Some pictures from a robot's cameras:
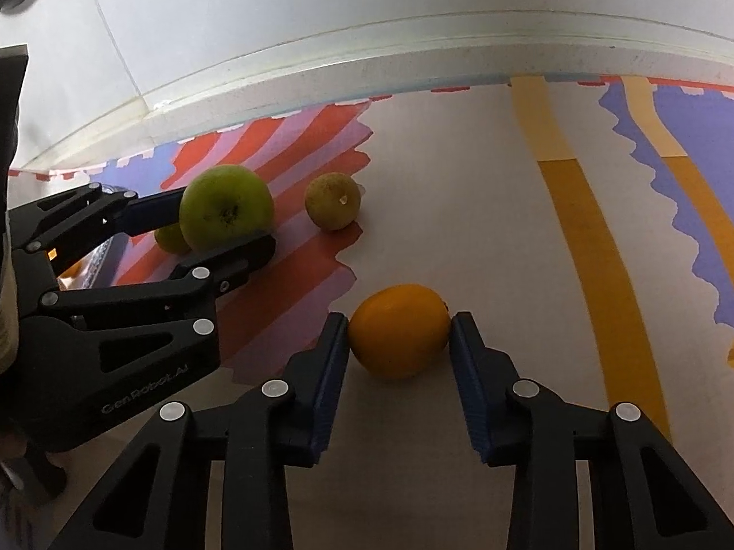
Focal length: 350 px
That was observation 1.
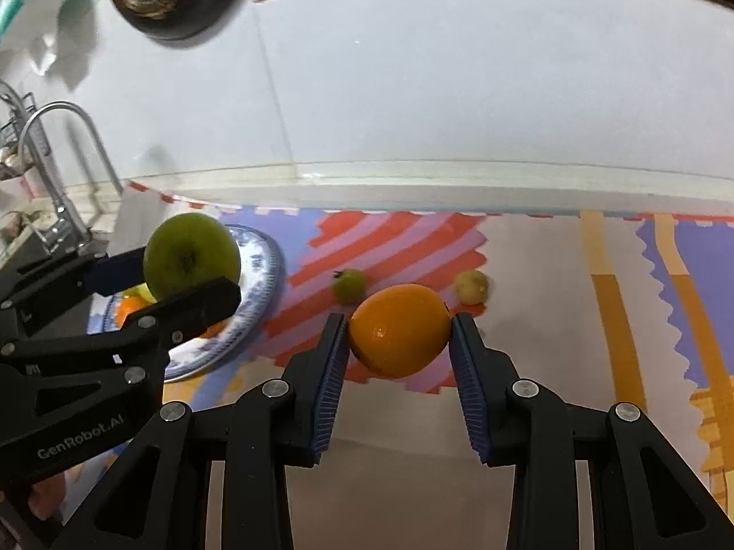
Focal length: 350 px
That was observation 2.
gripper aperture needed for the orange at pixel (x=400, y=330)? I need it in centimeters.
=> 3.4
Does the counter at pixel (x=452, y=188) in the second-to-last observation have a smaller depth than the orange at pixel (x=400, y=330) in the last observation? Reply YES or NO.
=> NO.
